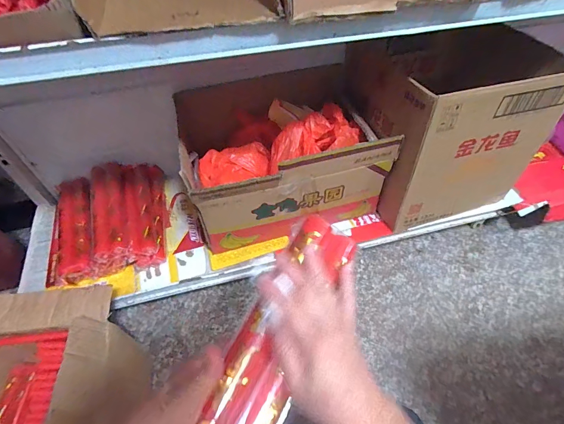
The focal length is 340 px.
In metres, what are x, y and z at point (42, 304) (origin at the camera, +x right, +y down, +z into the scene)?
(-0.468, 0.181, 0.657)

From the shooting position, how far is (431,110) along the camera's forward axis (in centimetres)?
57.4

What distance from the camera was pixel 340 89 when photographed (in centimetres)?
81.3

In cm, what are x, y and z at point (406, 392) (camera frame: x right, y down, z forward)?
(27.0, 39.2, 73.2)

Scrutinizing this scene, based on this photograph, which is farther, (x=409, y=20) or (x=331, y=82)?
(x=331, y=82)

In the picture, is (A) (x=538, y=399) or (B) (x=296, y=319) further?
(A) (x=538, y=399)

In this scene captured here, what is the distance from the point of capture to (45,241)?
2.900 ft

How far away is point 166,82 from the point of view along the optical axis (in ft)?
2.865

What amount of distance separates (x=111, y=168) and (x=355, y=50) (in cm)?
67.5

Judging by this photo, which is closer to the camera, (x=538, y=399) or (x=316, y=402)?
(x=316, y=402)

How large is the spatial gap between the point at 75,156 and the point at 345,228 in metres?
0.754

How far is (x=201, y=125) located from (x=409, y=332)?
0.685m

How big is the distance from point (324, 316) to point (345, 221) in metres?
0.571

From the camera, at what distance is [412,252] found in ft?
3.063

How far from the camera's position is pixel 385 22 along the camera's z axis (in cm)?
44.5

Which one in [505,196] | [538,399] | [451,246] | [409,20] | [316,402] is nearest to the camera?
[316,402]

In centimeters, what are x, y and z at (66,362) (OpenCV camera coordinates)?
(-33.8, 23.5, 52.8)

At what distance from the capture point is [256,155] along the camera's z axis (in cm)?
74.6

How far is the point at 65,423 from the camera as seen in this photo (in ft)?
1.651

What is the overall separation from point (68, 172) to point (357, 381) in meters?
0.965

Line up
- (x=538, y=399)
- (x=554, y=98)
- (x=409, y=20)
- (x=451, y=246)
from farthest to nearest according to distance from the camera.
(x=451, y=246) → (x=538, y=399) → (x=554, y=98) → (x=409, y=20)

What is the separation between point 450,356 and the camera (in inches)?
30.35

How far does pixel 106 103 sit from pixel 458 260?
1020mm
